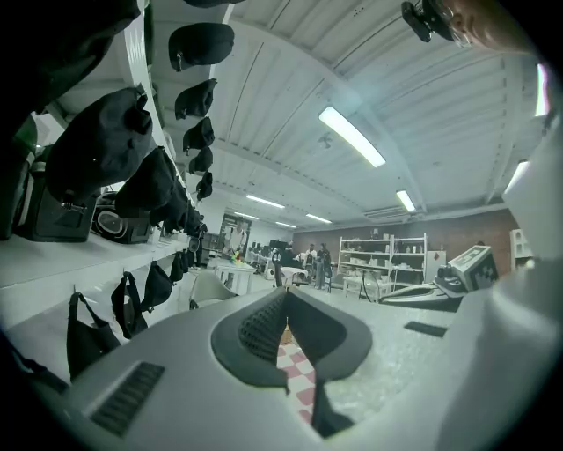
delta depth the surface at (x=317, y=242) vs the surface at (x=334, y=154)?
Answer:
3.01 m
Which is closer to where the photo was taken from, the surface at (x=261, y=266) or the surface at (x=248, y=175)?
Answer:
the surface at (x=248, y=175)
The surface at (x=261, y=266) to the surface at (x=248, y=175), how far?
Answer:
2.88 m
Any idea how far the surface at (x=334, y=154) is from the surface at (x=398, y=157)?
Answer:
1.13 m
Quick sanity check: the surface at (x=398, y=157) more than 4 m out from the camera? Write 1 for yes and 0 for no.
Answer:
0
